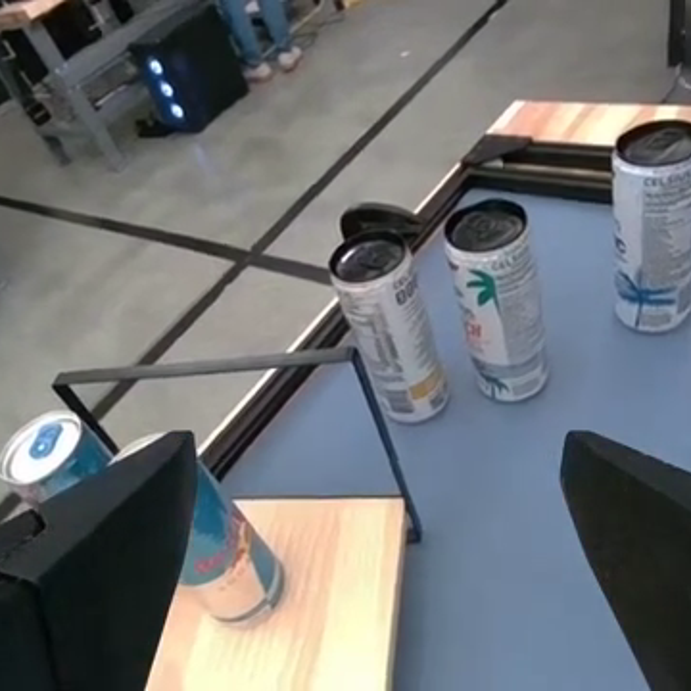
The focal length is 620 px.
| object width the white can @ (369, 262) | 0.05 m |
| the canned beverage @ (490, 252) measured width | 0.05 m |
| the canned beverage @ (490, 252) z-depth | 0.39 m |
